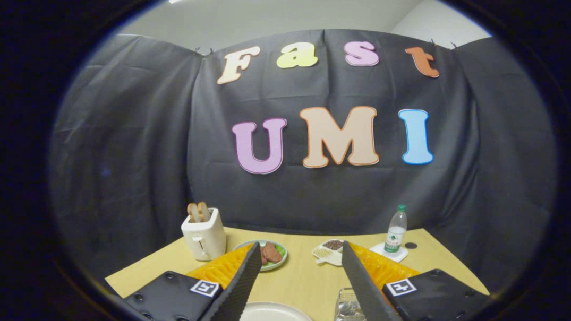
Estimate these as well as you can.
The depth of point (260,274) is 17 inches.
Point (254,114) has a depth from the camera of 34 inches.
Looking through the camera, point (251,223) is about 35 inches away.
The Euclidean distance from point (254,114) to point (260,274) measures 32 inches.
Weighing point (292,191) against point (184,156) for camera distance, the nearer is point (292,191).
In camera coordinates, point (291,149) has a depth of 32 inches.
